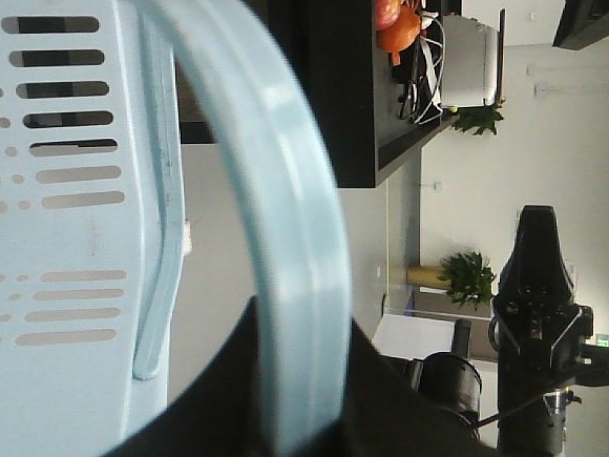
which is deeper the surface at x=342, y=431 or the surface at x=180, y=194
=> the surface at x=180, y=194
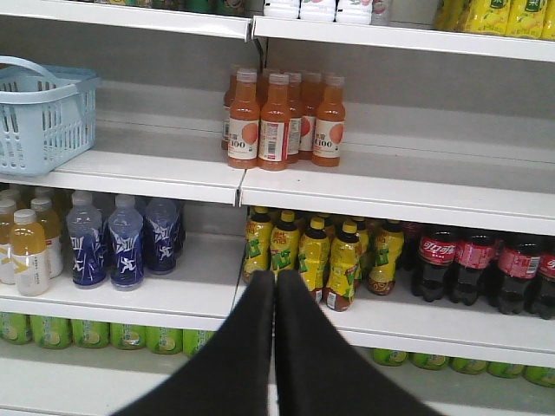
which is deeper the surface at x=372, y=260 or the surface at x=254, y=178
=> the surface at x=372, y=260
